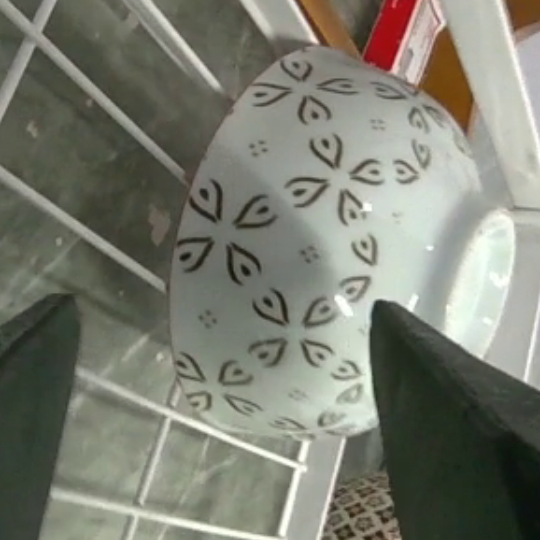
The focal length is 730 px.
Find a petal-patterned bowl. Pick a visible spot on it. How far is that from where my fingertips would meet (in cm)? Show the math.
Where the fingertips would meet: at (234, 316), depth ≈ 14.9 cm
Petal-patterned bowl: at (335, 200), depth ≈ 15.8 cm
Ahead = object depth - fingertip depth = 15.8 - 14.9 = 0.9 cm
Right of the fingertips ≈ 2.2 cm
Down from the fingertips ≈ -2.4 cm
Total distance = sqrt(ahead^2 + right^2 + down^2) = sqrt(0.9^2 + 2.2^2 + (-2.4)^2) = 3.4 cm
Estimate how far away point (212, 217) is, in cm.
16.0
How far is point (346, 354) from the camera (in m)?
0.127
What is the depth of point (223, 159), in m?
0.162
